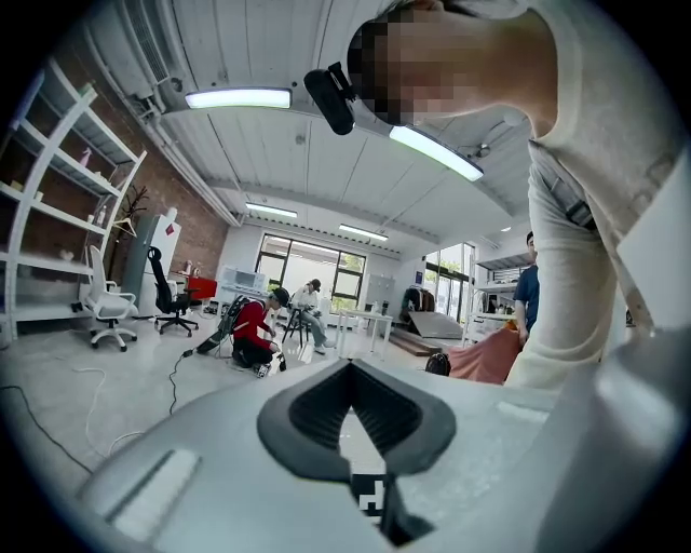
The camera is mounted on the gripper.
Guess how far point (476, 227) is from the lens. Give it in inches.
Around 113.5 inches.
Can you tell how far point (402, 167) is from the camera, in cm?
Around 205.8 centimetres.
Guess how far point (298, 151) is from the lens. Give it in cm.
Around 204.1 centimetres.
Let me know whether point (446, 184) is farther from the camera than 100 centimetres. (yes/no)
Yes.
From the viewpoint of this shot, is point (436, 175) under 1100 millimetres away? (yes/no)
No.
